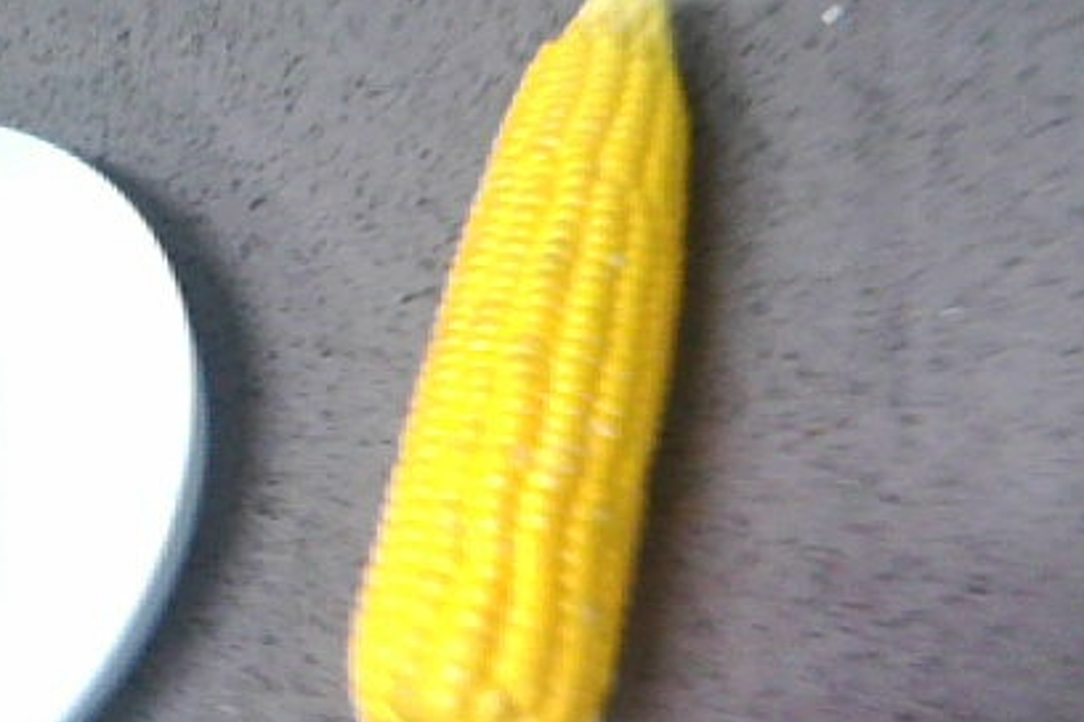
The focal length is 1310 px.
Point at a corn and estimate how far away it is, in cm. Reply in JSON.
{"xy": [503, 558], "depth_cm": 23.0}
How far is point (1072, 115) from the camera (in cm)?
29.7
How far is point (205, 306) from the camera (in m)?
0.319
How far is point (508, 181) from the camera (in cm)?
26.3
